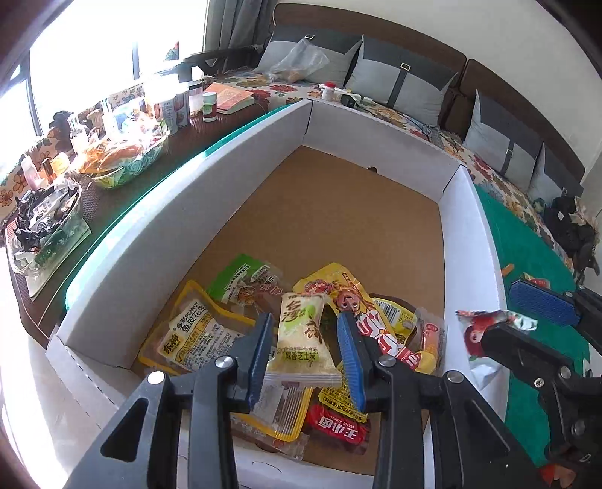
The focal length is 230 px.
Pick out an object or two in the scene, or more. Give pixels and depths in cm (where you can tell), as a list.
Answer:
- pale yellow-green snack packet [303, 339]
- cluttered dark table [113, 196]: 34.9 cm
- white-walled cardboard box [467, 241]: 25.0 cm

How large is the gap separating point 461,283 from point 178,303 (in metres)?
0.314

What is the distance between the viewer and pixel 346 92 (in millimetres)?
905

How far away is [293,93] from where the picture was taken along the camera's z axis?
2.829 feet

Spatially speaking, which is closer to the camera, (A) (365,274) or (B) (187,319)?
(B) (187,319)

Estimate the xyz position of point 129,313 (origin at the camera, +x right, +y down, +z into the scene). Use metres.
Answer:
(-0.137, 0.043, 0.140)

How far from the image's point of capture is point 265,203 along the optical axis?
293mm

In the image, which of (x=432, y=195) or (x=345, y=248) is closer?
(x=345, y=248)

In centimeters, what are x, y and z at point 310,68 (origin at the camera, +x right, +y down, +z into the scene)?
(3.7, -103.4, 94.4)

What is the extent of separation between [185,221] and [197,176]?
0.041m

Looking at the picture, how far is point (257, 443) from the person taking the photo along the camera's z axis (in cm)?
13.4

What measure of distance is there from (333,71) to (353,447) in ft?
4.821

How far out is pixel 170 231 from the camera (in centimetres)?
16.7

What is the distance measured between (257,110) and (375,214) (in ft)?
2.190

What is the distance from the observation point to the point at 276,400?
15.6 centimetres

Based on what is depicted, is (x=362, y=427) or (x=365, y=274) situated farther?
(x=365, y=274)

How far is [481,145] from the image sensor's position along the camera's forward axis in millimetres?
915

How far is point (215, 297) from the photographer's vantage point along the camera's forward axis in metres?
0.205
